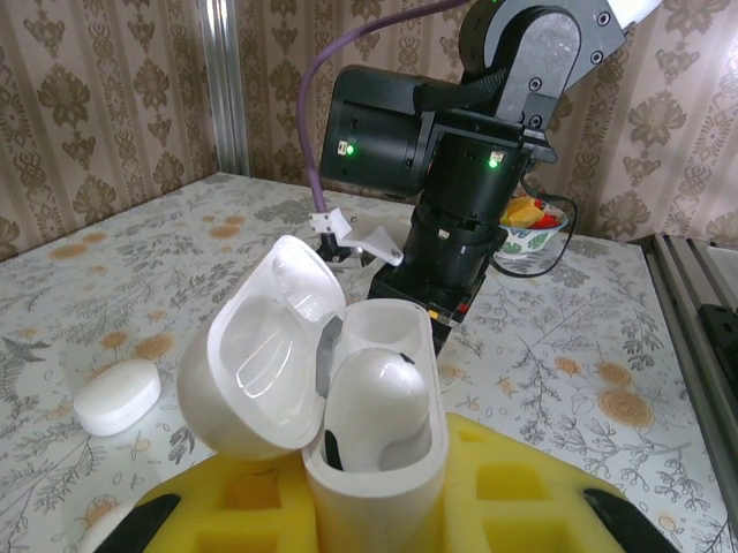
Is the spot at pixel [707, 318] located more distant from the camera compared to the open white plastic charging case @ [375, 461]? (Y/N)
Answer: Y
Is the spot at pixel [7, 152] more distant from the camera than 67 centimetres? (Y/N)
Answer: N
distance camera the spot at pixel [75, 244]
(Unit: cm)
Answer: about 55.2 centimetres
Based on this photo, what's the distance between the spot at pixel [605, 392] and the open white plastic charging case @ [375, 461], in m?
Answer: about 0.357 metres
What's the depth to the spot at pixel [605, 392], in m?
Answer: about 0.364 metres
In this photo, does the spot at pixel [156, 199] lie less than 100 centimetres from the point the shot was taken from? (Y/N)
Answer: Y
